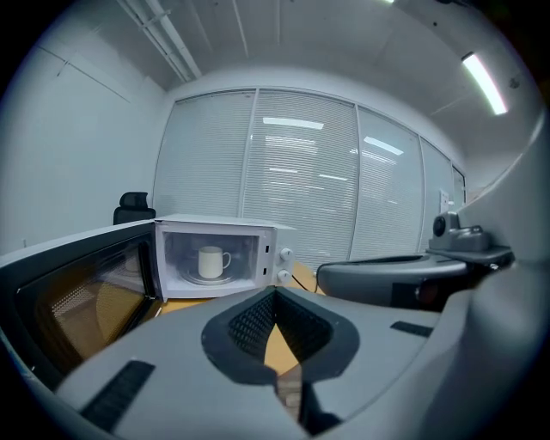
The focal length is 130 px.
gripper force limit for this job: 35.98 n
Question: I'd like to know the distance between the point at (205, 188) and the point at (158, 240). Answer in centimeters. Round it. Spell it out.
Answer: One hundred seven centimetres

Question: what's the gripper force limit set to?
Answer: 35.98 n

Question: Please tell me the depth of the point at (340, 219) as seen from the camera. Answer in centimeters. Round it. Spell it out.
Answer: One hundred twenty-one centimetres

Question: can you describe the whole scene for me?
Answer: a white microwave sits on a table with its door swung open and a white mug inside. grey gripper parts fill the foreground, and another grey robot part is off to the right. behind it all are glass partitions with blinds, a black office chair and white walls.

Question: Work out how far the point at (346, 278) is from the cup at (213, 261). Answer in centimeters. Round it. Spell it out.
Answer: Forty-three centimetres

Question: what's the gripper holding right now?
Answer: nothing, it's empty

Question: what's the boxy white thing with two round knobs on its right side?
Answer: it's a microwave.

